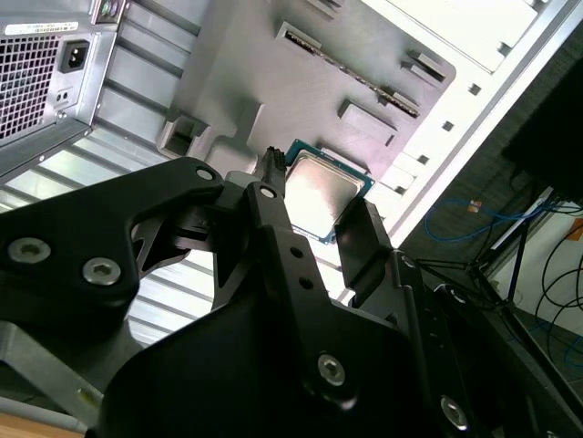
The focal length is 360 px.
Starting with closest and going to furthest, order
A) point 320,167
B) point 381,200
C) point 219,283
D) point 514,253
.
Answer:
point 219,283 → point 320,167 → point 381,200 → point 514,253

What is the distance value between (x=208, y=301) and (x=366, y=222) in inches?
14.21

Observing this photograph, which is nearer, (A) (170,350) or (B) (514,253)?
(A) (170,350)

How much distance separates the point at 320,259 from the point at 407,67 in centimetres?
23.1

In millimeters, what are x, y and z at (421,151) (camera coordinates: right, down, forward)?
(135, -66, 372)

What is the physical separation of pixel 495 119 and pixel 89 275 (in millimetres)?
391

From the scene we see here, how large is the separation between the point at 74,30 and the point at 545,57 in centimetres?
39.0

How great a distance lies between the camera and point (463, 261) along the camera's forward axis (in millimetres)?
1488

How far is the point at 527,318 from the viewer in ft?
4.811

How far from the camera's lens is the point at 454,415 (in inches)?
2.81

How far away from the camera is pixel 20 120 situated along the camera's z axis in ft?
0.853

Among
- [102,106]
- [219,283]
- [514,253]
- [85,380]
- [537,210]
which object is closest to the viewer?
[85,380]

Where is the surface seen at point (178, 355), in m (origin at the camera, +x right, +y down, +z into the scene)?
(-0.019, 0.024, 0.063)

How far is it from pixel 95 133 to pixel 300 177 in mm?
289

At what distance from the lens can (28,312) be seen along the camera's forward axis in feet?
0.206

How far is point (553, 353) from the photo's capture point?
158.3cm

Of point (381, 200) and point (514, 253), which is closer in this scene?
point (381, 200)

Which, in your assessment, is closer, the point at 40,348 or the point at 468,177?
the point at 40,348

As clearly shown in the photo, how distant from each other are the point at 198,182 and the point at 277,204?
0.025m

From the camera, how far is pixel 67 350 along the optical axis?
6.4 cm

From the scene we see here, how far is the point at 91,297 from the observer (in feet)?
0.207

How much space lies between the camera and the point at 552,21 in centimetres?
31.4

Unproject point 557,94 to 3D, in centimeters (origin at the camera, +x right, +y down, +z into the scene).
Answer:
(85.8, -39.1, 114.8)
